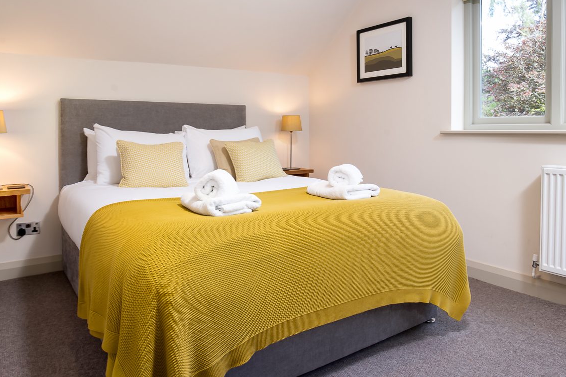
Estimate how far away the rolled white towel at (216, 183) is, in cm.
196.5
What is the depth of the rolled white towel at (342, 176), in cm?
236.5
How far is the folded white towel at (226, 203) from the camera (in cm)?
186.7
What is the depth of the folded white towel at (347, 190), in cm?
223.8
